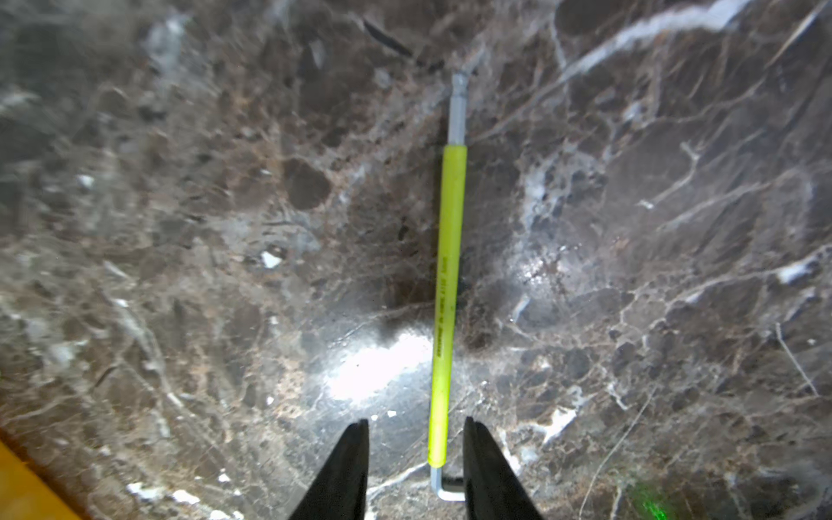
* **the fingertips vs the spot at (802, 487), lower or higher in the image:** higher
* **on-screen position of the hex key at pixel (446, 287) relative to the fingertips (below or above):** above
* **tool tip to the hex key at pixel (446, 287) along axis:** 2.6 centimetres
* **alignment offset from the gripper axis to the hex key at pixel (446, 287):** right: 1.1 centimetres and up: 3.5 centimetres
